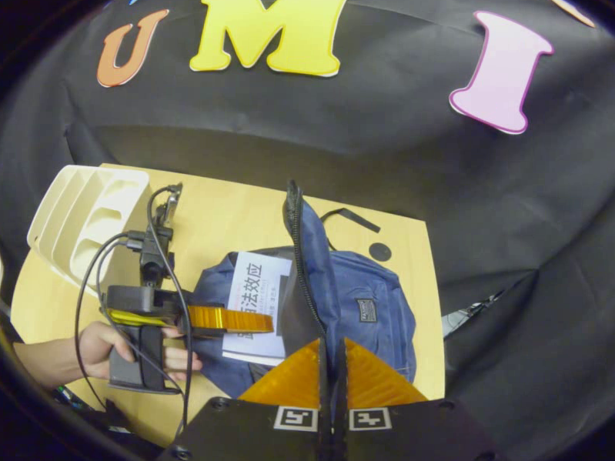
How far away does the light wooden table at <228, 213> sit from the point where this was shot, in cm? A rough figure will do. about 62 centimetres
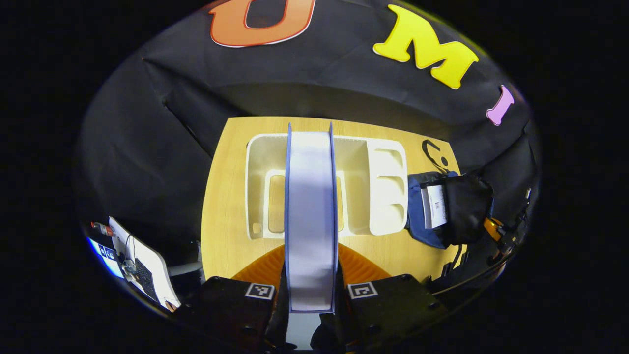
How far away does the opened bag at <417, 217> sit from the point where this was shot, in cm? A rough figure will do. about 43 centimetres
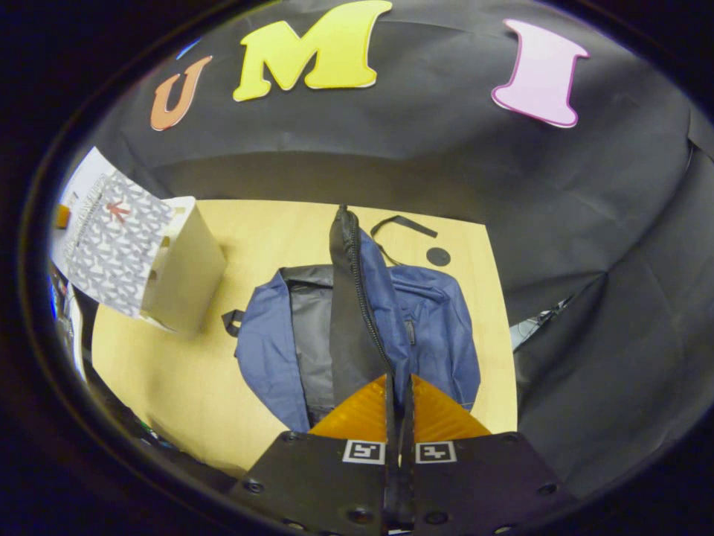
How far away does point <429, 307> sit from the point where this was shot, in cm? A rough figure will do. about 38 centimetres
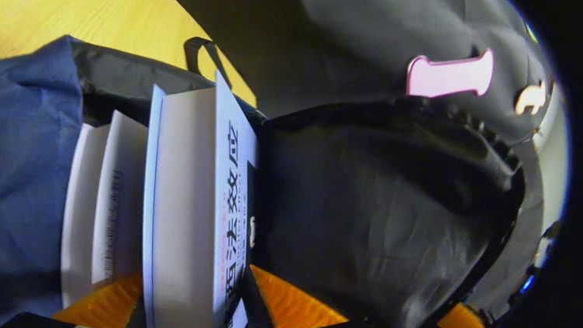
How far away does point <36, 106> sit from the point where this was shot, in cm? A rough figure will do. about 8 centimetres
